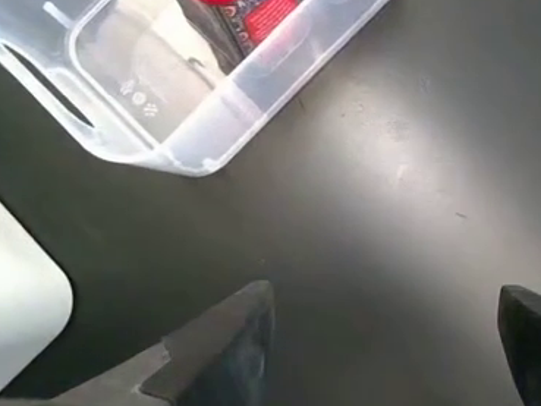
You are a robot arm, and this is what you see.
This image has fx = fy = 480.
### Please verify whether the lens is less than 59 centimeters from the spot at <191, 285>. (yes/no)
yes

### Is it more than 15 centimeters from the camera to the spot at <305, 169>? (yes/no)
yes

### What's the range from the camera to the spot at <147, 245>?
26.6 centimeters

### What's the straight distance from the spot at <436, 396> over to the spot at <320, 368>?
6.0 centimeters

### Now find how far the spot at <326, 72> is from the spot at <38, 353>.
21.3 centimeters

### Give the depth of the spot at <326, 72> relative to the camera.
26.2 centimeters

